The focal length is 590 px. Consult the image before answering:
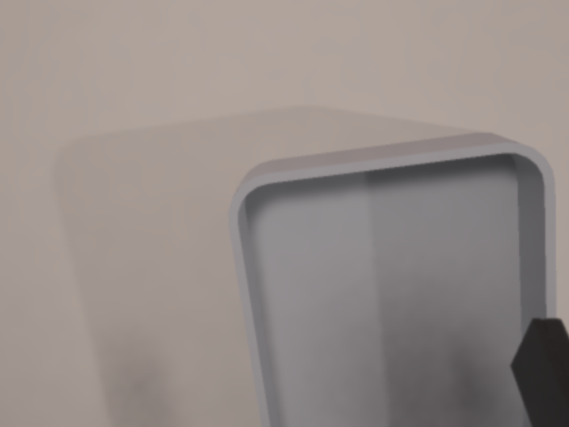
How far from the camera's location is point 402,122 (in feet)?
0.647

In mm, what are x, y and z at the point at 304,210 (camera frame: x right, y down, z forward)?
(7, -1, 202)

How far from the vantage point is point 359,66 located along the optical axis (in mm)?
193

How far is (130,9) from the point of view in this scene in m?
0.191

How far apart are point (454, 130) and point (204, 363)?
122 millimetres

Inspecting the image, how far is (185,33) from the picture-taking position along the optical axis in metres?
0.192

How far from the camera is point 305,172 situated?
6.92 inches

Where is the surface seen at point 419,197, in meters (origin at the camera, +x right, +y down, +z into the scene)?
(0.045, -0.005, 0.200)

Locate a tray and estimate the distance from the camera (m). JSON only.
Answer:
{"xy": [396, 317], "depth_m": 0.211}

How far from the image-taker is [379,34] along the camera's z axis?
0.626 feet

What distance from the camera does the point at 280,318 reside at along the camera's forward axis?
0.212 meters

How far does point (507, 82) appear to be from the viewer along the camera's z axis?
193mm
